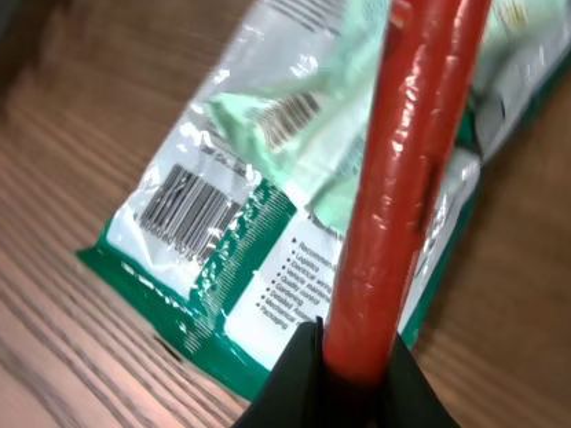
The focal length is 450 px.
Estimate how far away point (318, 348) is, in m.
0.081
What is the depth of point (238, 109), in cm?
15.7
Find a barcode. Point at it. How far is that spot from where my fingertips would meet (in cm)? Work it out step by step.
Where the fingertips would meet: at (346, 343), depth: about 9.5 cm
Barcode: at (189, 214), depth: about 18.7 cm
Ahead = object depth - fingertip depth = 18.7 - 9.5 = 9.2 cm
Right of the fingertips: about -6.6 cm
Down from the fingertips: about -2.0 cm
Distance = sqrt(ahead^2 + right^2 + down^2) = sqrt(9.2^2 + (-6.6)^2 + (-2.0)^2) = 11.5 cm
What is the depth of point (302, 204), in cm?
16.3
